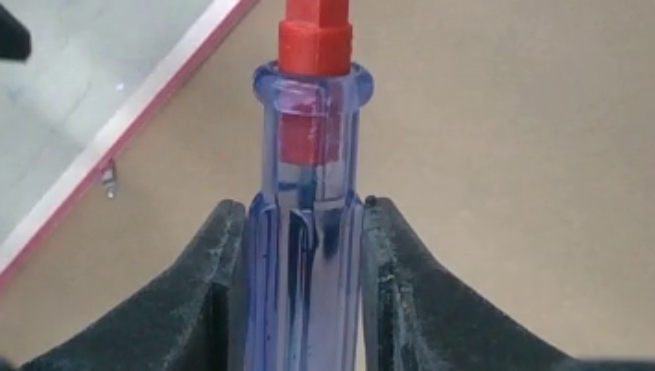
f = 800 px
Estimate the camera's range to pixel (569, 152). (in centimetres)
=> 32.2 centimetres
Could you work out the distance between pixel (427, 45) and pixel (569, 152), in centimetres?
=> 8.3 centimetres
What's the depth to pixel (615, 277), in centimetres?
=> 30.2 centimetres
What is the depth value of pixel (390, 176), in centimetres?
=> 35.4 centimetres
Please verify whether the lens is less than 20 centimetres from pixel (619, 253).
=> No
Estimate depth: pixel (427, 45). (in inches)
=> 14.3 inches
